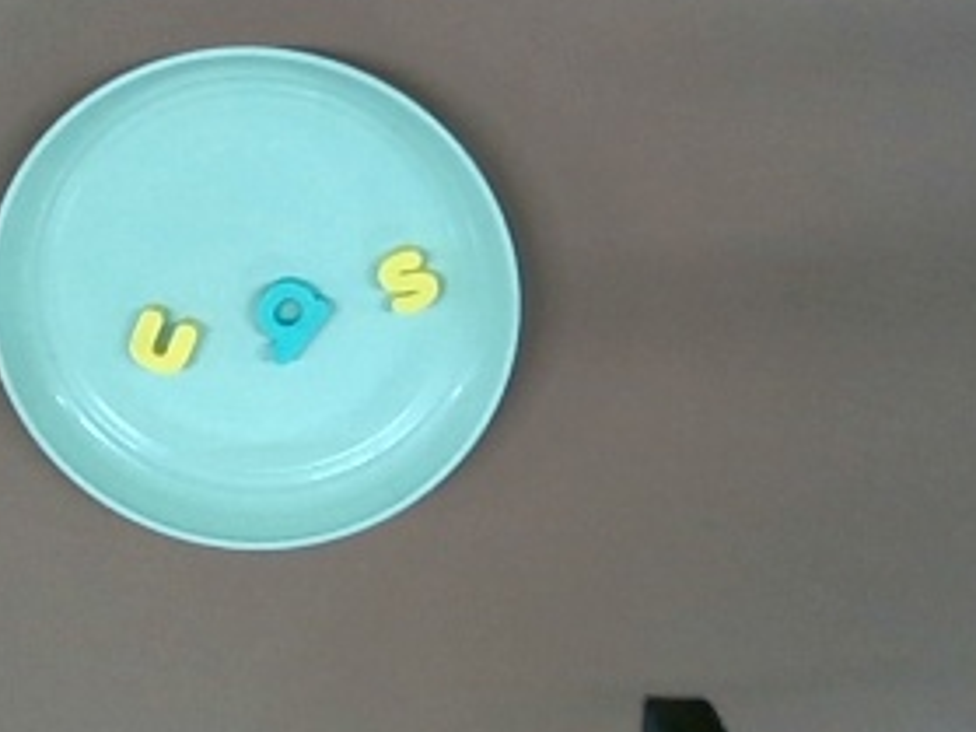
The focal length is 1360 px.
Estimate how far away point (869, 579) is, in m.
0.56
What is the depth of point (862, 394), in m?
0.54
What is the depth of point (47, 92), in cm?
50.5
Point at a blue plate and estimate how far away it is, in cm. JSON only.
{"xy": [253, 281], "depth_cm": 52.3}
